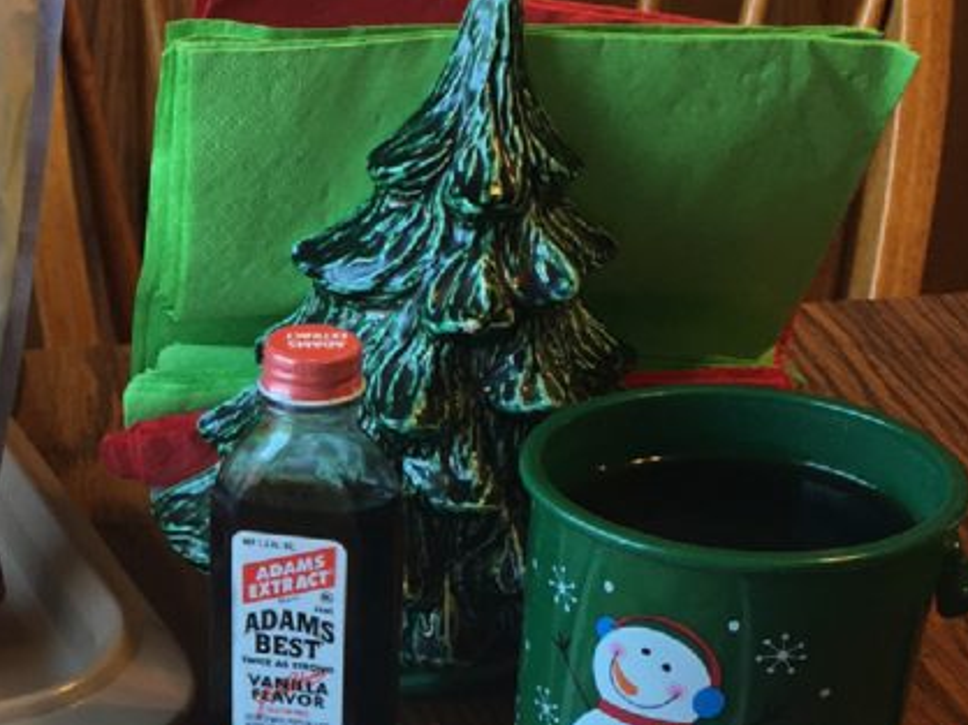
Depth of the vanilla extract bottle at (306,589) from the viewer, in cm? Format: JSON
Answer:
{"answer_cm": 55.1}
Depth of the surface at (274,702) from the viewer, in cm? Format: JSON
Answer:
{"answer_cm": 56.8}
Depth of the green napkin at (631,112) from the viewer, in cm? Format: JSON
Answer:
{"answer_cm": 58.5}
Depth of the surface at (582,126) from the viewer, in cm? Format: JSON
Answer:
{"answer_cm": 58.7}
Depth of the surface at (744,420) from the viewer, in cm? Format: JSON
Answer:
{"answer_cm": 55.5}
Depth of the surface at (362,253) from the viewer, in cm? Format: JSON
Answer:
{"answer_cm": 58.5}
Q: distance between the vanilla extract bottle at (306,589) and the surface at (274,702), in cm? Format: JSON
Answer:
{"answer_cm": 2.8}
